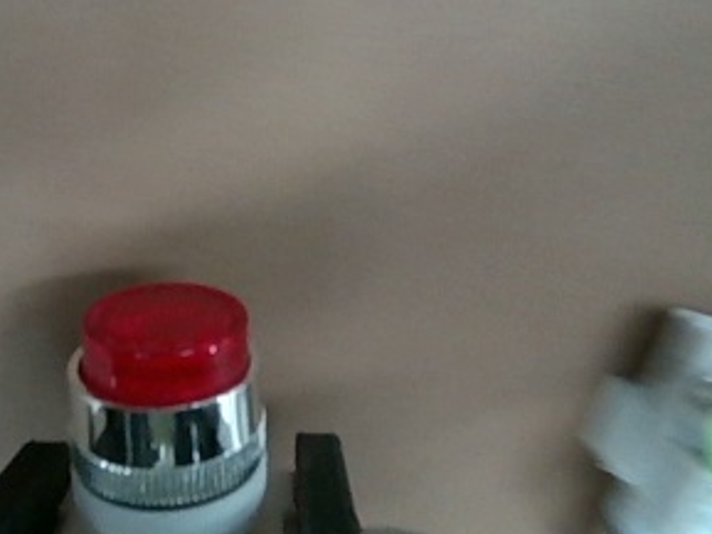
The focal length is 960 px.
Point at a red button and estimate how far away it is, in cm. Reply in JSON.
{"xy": [163, 419], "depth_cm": 12.3}
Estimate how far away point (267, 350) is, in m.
0.163
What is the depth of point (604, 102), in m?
0.157
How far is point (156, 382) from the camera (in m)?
0.123
